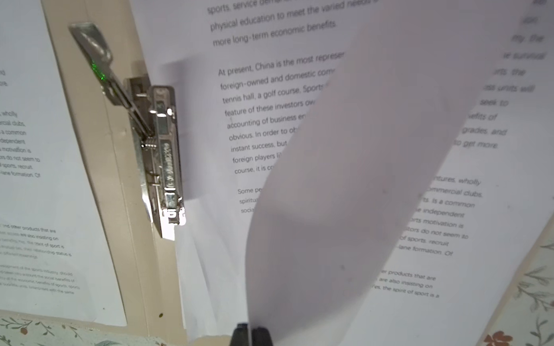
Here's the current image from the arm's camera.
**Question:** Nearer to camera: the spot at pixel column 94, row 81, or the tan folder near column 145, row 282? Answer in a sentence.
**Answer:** Of the spot at pixel column 94, row 81 and the tan folder near column 145, row 282, the camera is closer to the spot at pixel column 94, row 81.

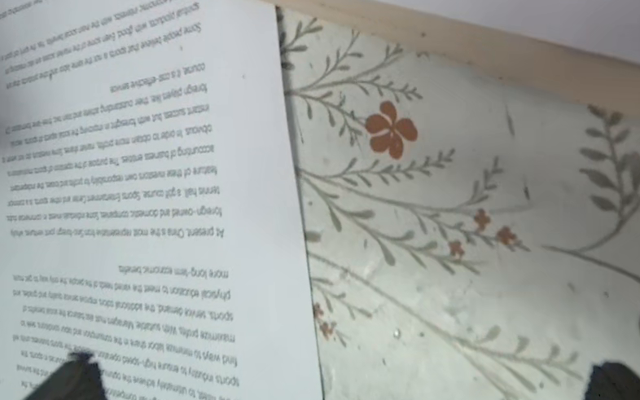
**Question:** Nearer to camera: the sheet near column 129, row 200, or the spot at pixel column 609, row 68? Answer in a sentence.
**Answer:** Of the sheet near column 129, row 200 and the spot at pixel column 609, row 68, the camera is closer to the spot at pixel column 609, row 68.

